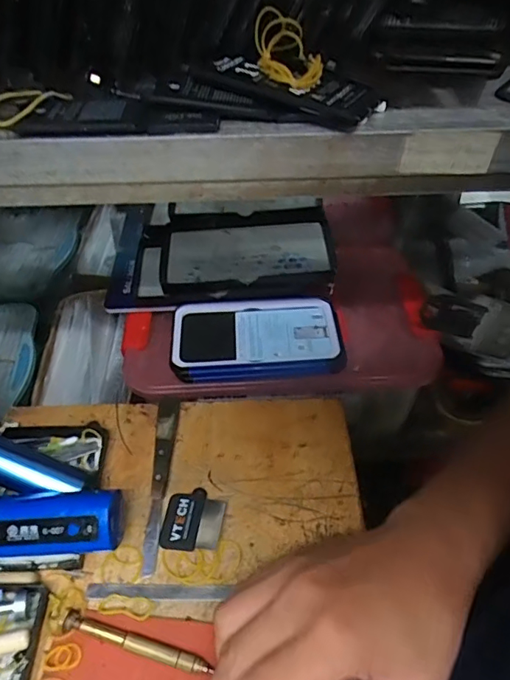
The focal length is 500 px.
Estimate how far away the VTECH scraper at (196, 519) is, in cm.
35.4
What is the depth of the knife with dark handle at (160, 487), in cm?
37.3
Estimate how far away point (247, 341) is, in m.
0.49
